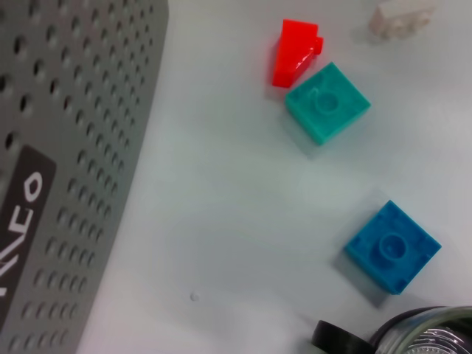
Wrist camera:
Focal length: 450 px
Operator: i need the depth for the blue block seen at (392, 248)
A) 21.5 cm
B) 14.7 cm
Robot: A
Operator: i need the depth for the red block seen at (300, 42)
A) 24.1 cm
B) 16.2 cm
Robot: A
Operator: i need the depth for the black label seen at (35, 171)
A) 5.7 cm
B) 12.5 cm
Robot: B
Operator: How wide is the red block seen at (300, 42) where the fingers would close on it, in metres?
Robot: 0.020 m
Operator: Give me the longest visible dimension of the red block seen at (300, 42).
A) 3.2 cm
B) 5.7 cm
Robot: A
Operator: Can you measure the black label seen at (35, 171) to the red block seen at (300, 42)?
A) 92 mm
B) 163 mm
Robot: B
